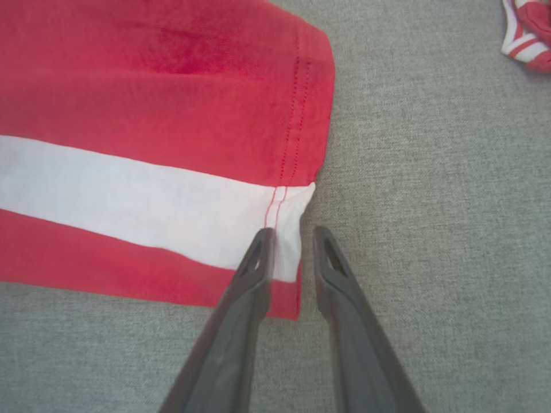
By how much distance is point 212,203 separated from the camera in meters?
0.132

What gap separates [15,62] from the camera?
0.153 metres

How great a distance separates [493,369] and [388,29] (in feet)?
0.579

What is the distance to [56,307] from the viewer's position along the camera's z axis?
139mm

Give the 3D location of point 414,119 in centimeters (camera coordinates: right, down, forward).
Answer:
(6.8, -4.3, 13.4)

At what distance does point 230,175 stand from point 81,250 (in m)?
0.080

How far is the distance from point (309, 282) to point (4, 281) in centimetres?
15.4

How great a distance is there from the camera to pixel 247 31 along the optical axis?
140mm

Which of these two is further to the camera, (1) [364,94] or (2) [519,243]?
(1) [364,94]

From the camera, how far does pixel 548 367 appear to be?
0.302 ft

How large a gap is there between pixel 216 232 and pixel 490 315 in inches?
4.79

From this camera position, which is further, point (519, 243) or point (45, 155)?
point (45, 155)

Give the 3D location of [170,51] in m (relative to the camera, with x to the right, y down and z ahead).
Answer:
(-0.053, -0.078, 0.150)

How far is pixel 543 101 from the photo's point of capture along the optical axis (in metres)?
0.125

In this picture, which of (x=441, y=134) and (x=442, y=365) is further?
(x=441, y=134)

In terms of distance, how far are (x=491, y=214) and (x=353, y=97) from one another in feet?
0.283

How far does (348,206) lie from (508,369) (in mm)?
93

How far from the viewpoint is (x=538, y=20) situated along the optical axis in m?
0.129

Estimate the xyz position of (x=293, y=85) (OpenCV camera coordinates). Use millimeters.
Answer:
(9, -59, 140)

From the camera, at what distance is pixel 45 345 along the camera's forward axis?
0.443 ft

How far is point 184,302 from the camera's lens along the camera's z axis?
0.127 meters
